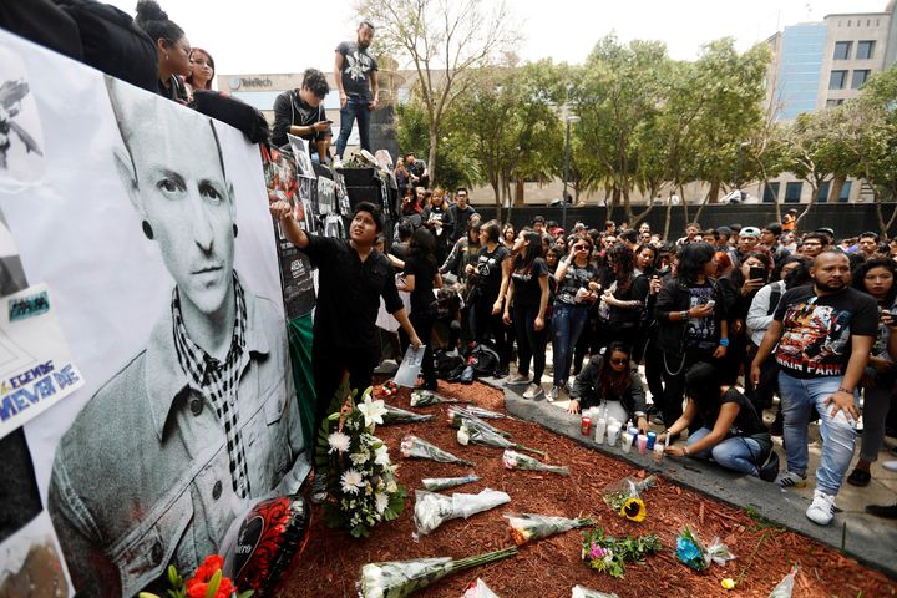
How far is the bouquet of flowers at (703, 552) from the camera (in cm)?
275.4
